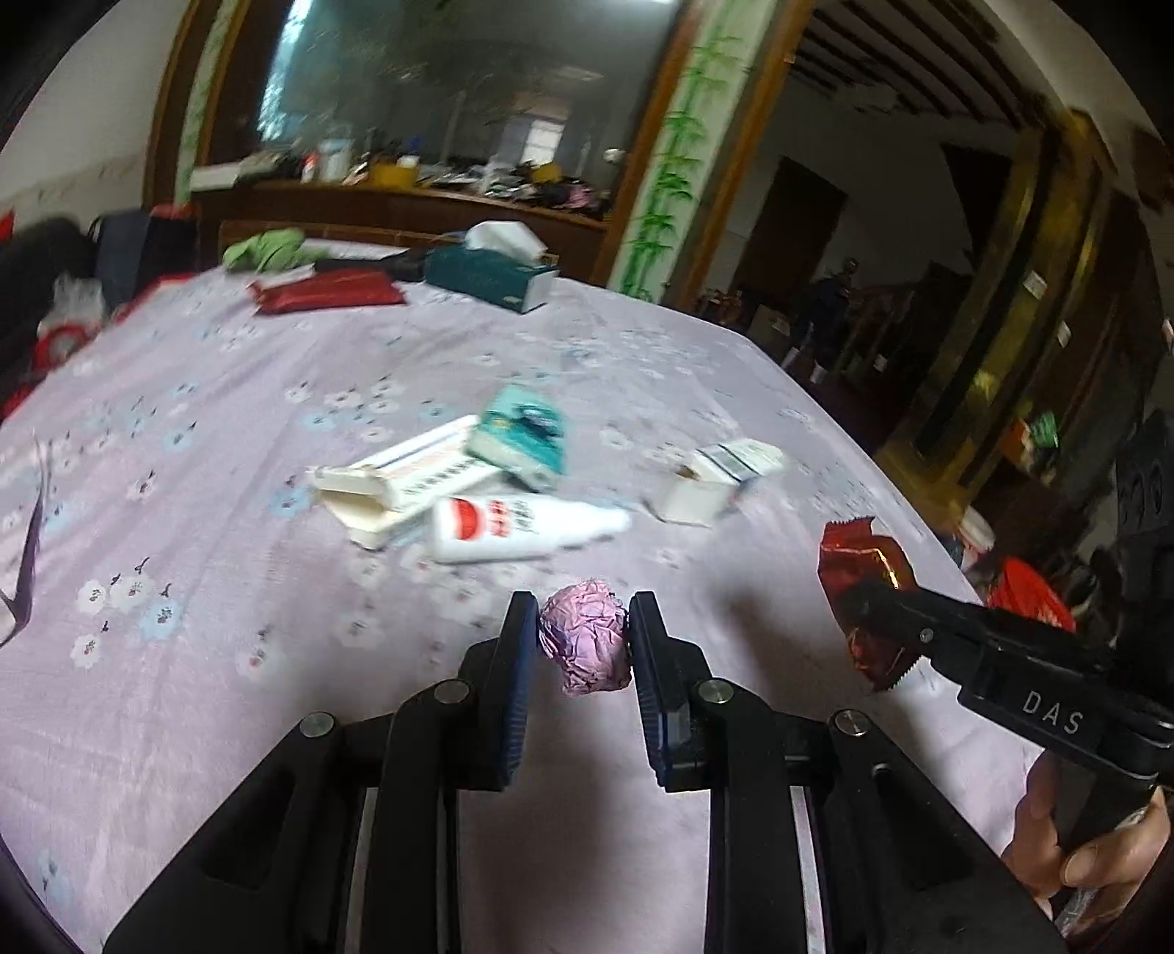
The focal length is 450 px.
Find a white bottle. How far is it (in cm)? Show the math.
Pixel: (514, 525)
Edges: (528, 493), (530, 559)
Apparent span = sqrt((530 - 528)^2 + (559 - 493)^2) = 66 px
Actual span: about 3.0 cm
Distance = focal length * actual span / apparent span = 450 * 3.0 / 66 = 20.5 cm
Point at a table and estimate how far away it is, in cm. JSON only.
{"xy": [221, 412], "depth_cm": 22.0}
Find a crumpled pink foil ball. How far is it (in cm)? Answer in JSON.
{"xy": [585, 635], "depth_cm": 10.6}
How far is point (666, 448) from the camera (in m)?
0.343
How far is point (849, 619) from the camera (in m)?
0.146
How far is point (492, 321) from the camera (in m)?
0.455
